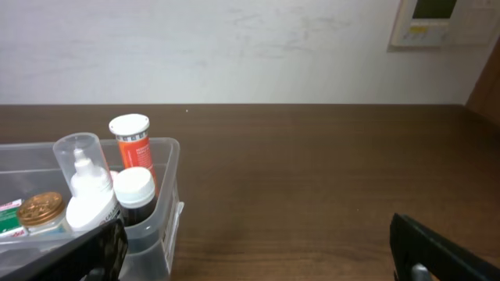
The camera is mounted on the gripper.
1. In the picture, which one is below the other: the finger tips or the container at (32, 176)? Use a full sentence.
In the picture, the finger tips are below the container at (32, 176).
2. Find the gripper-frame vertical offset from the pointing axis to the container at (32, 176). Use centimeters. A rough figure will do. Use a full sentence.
In the gripper's own frame, the vertical correction needed to align with the container at (32, 176) is 9cm down.
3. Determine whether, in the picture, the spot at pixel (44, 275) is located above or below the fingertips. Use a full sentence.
In the picture, the spot at pixel (44, 275) is below the fingertips.
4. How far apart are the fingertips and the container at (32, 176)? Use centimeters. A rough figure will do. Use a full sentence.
The gap between the jaw tips and the container at (32, 176) is about 33cm.
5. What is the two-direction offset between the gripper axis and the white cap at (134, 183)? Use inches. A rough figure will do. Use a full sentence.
The in-plane displacement from the gripper axis to the white cap at (134, 183) amounts to 4in left and 2in down.
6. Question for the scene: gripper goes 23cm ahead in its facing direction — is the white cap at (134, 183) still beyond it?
Nope
